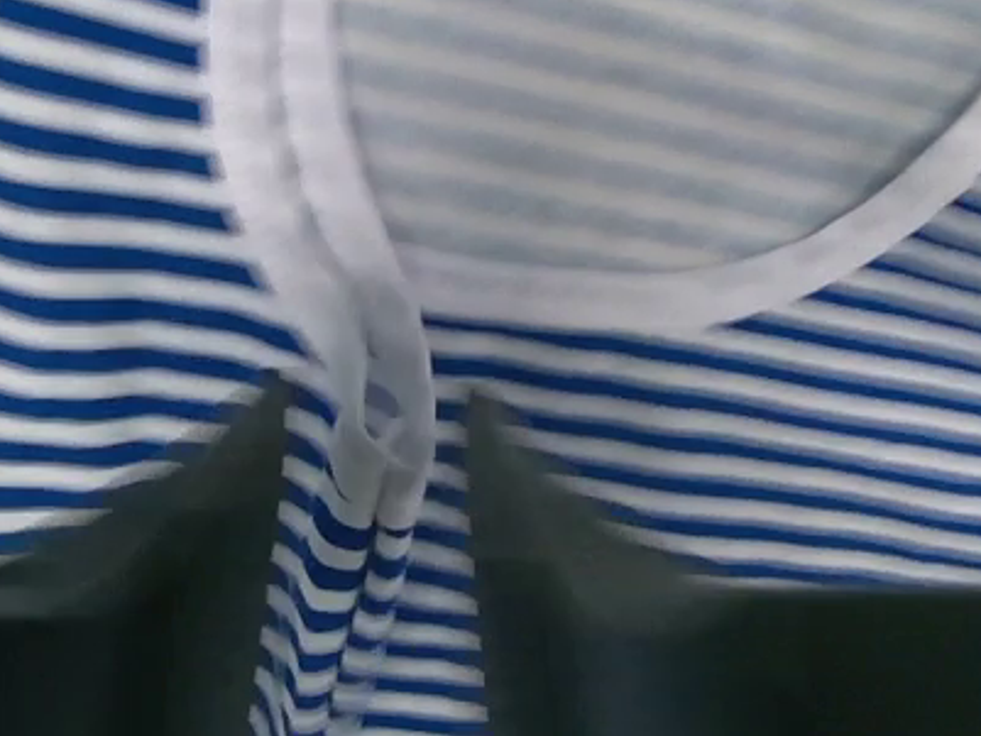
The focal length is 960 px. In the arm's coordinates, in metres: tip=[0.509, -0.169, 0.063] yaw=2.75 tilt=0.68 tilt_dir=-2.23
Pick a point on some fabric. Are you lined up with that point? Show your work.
Fabric: at (930, 390)
Where the gripper would land if lowered straight down: (338, 326)
Error right in the image ≈ 0.131 m
Error up in the image ≈ -0.017 m
Image right, in the arm's axes = (cos(yaw), sin(yaw)) = (cos(2.75), sin(2.75)) = (-0.924, 0.382)
Image up, in the arm's axes = (-sin(yaw), cos(yaw)) = (-0.382, -0.924)
Move = error right * image right + error up * image up = 0.131 * (-0.924, 0.382) + (-0.017) * (-0.382, -0.924) = (-0.115, 0.066) m
New position = tip + move = (0.509, -0.169) + (-0.115, 0.066) = (0.394, -0.103) m
Distance to move = sqrt((-0.115)^2 + 0.066^2) = 0.133 m
Lined up (within 0.02 m)? 0.133 >= 0.02, so no
